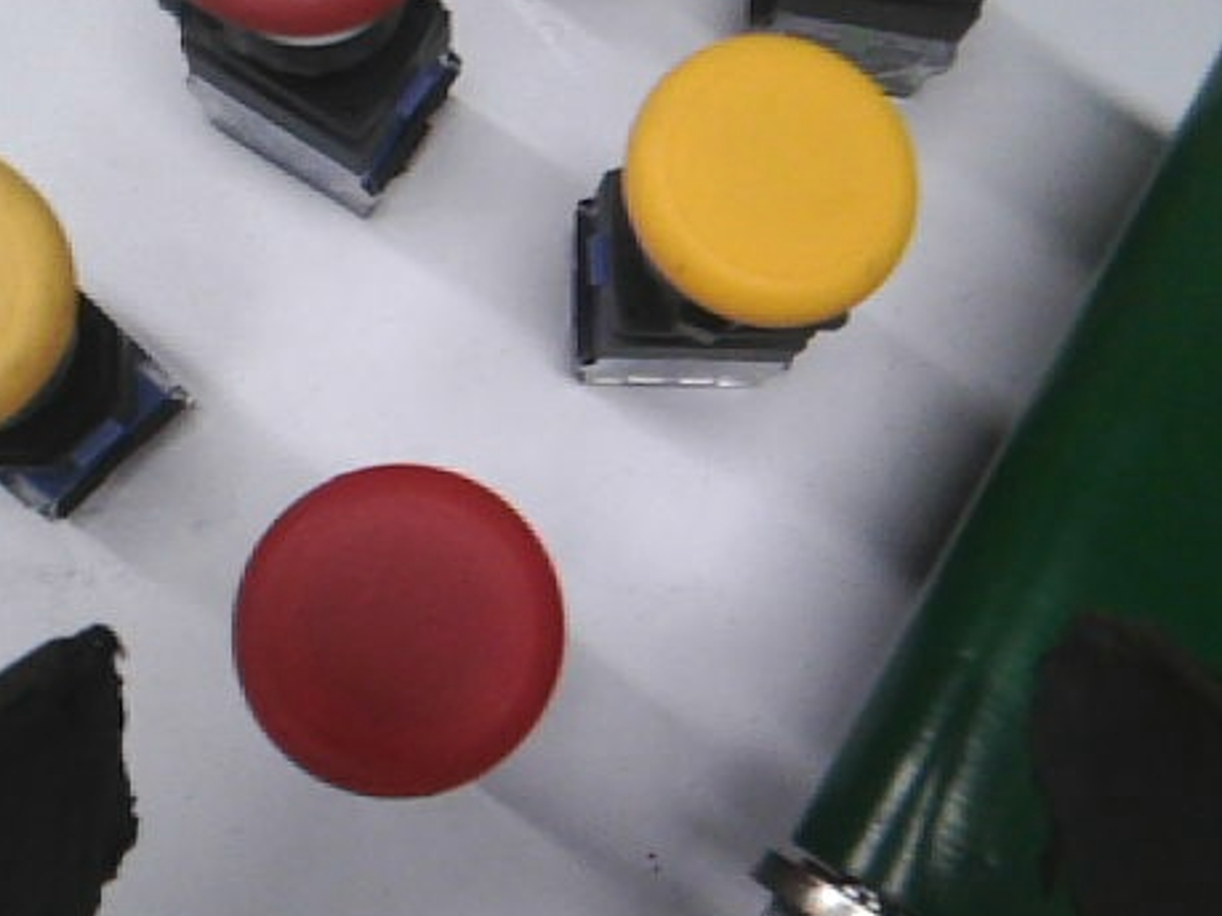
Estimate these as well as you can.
[request] Distance of the yellow button near (773,169) from the lens? Answer in a sentence.
[reply] From the viewpoint of this photo, the yellow button near (773,169) is 16.5 cm away.
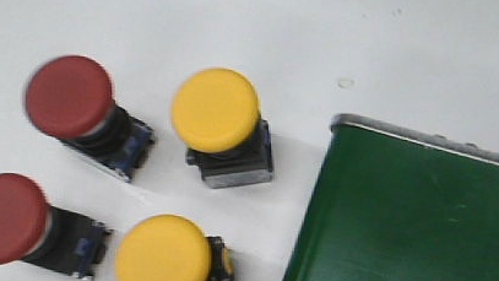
[request] Distance of the red button near (69,96) from the lens? Answer in a sentence.
[reply] From the viewpoint of this photo, the red button near (69,96) is 25.9 cm away.
